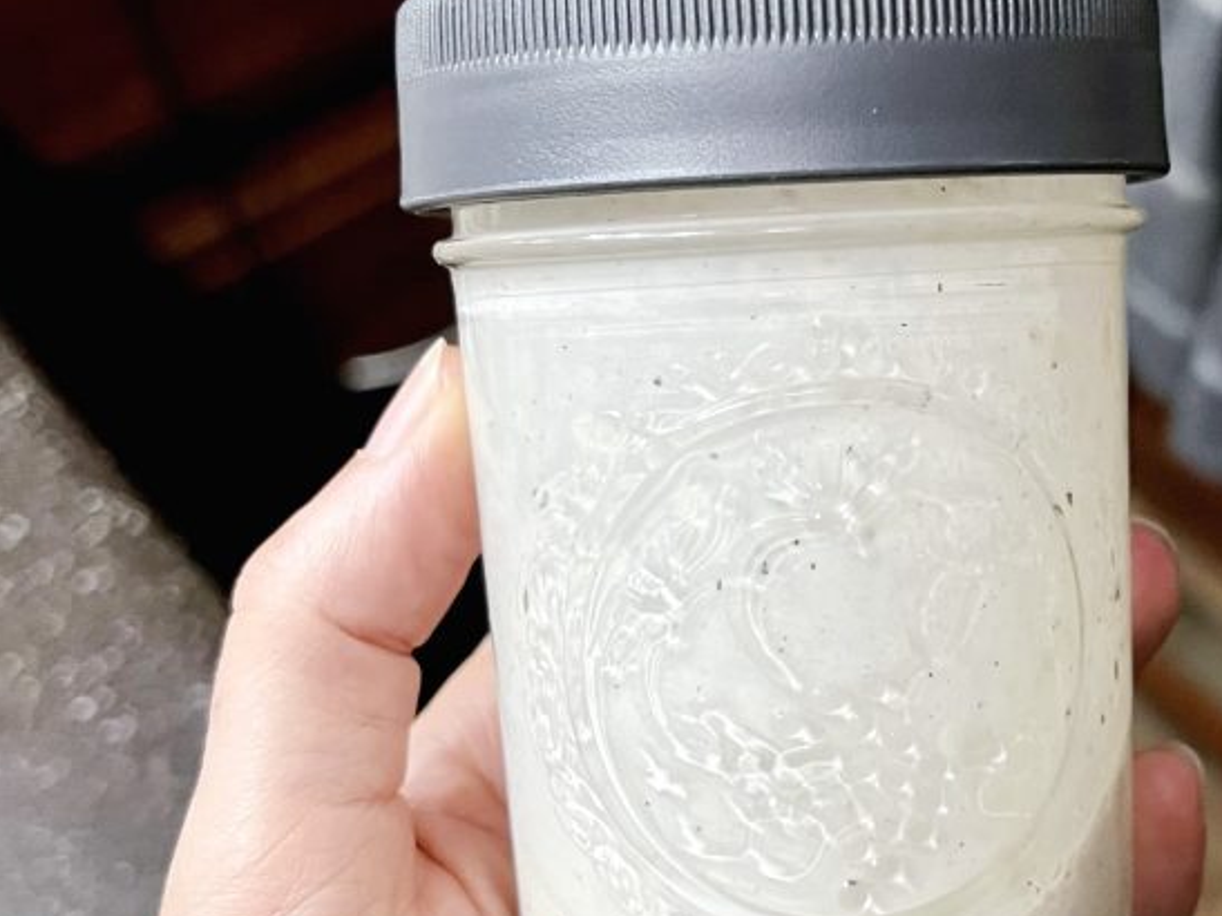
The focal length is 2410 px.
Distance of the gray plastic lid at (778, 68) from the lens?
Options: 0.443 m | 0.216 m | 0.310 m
0.216 m
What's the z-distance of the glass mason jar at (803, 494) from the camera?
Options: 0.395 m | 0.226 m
0.226 m
